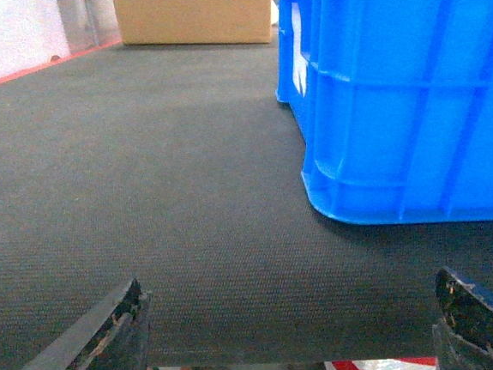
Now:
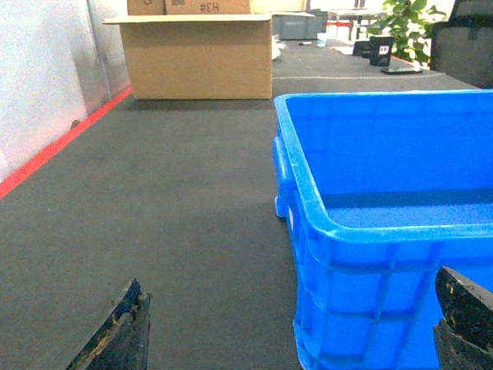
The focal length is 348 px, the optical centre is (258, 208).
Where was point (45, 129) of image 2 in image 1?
[19, 51]
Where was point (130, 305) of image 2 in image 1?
on the gripper
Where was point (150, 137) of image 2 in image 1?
[137, 64]
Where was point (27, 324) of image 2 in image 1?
out of view
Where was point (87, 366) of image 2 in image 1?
on the gripper
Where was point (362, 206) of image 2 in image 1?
hidden
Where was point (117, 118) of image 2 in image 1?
[102, 53]
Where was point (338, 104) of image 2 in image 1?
out of view
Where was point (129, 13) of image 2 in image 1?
out of view
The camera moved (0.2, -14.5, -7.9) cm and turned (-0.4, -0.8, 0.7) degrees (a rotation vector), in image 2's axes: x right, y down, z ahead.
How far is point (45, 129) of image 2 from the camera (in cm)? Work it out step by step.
Match in image 1: (19, 51)
Lens distortion: small
With the camera's turn undone = (19, 51) rotated by (0.4, 0.8, -0.7) degrees = (23, 52)
Shift in y = 52 - 129 = -77 px
Pixels from centre = 52 - 208 = -156 px
Depth = (focal length · move down - pixels from centre · move ahead) / shift = (348 · (-14.5) - (-156) · (-7.9)) / (-77) = (-5046 - 1232.4) / (-77) = -6278.4 / (-77) = 81.5 cm
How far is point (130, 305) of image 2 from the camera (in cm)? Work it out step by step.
Match in image 1: it moves with the camera, so can't triangulate
Depth by eye ≈ 8.9 cm
